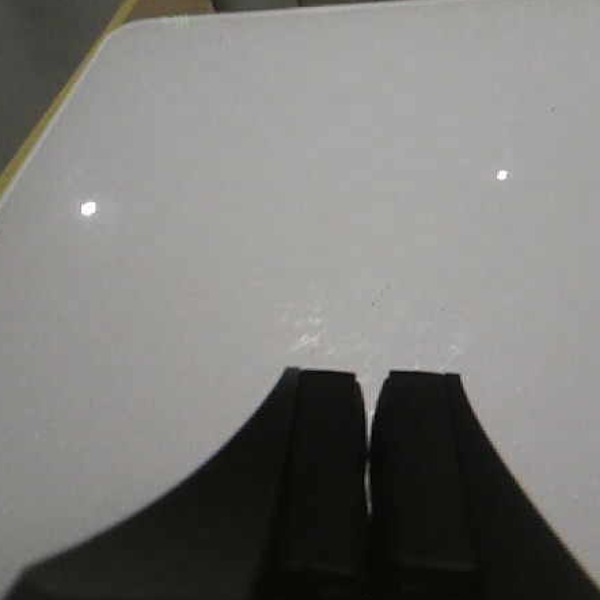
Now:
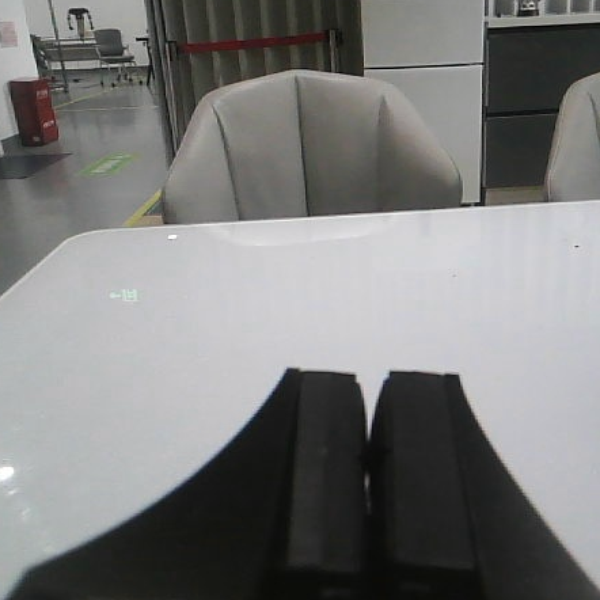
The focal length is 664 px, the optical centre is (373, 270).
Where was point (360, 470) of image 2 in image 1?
on the gripper
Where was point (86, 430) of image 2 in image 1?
[155, 326]
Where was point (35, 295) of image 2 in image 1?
[82, 125]
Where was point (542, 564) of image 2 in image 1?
on the gripper
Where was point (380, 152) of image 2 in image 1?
out of view
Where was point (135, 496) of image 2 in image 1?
[212, 417]
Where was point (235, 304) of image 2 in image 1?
[297, 148]
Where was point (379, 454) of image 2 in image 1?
on the gripper
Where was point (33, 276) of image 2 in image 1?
[76, 96]
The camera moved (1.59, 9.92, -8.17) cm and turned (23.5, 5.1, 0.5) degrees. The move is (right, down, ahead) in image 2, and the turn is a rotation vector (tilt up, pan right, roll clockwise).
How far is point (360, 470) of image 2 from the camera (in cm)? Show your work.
Same point in image 1: it moves with the camera, so can't triangulate
Depth ≈ 8.9 cm
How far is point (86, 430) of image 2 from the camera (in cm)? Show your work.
Same point in image 1: (155, 326)
Lens distortion: small
Without the rotation = (155, 326) rotated by (-23.5, -5.1, -0.5) degrees = (53, 639)
Parallax in y = 639 - 430 = 209 px
Pixels from centre = 639 - 270 = 369 px
Depth = (focal length × move down - pixels from centre × move ahead) / parallax = (664 × 9.92 - 369 × (-8.17)) / 209 = (6586.88 - (-3014.73)) / 209 = 9601.61 / 209 = 45.9 cm
